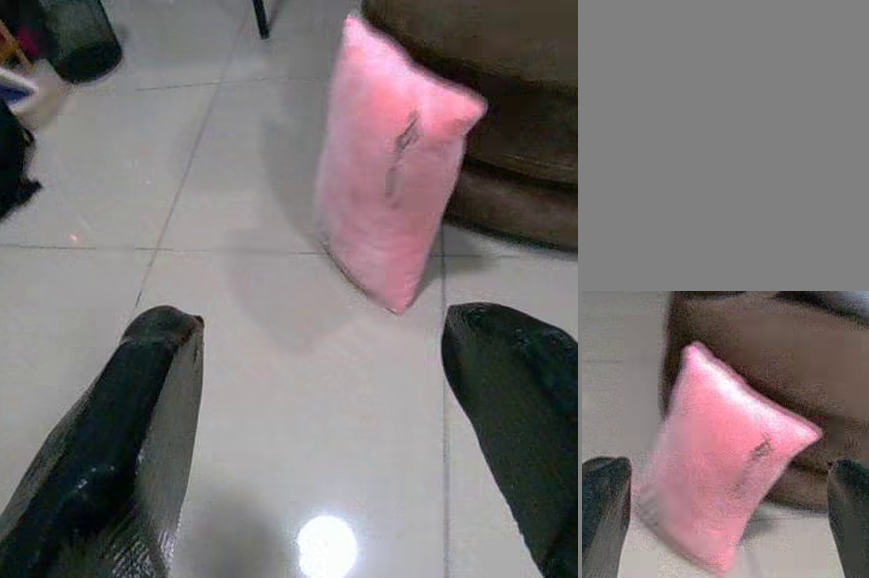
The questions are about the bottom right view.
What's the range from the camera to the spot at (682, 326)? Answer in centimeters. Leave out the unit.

89.1

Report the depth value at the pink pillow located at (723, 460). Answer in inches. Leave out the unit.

28.7

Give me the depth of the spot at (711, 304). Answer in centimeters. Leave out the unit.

86.8

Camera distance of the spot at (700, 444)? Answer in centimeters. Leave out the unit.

74.3

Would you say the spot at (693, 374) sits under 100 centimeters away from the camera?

Yes

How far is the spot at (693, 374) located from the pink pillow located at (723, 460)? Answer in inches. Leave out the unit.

6.4

